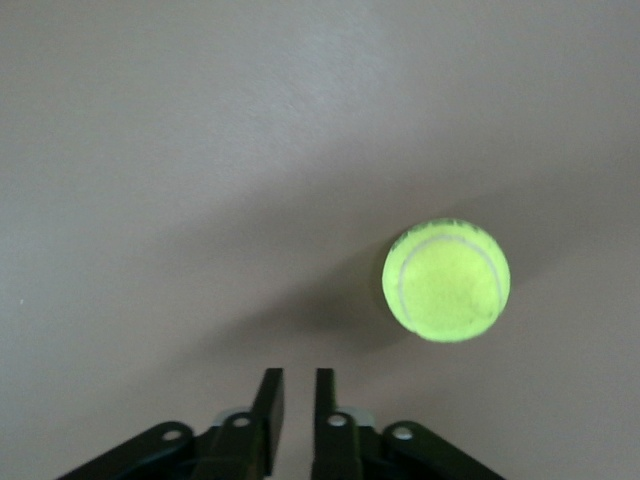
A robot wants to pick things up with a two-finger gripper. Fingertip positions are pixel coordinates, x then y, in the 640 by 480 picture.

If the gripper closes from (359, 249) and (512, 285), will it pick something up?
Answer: Yes

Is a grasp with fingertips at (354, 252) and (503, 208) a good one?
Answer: No

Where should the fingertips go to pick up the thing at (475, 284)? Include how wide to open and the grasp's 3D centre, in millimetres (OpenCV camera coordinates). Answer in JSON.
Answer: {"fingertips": [[381, 324], [494, 214]], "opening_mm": 84, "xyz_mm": [61, 15, 210]}

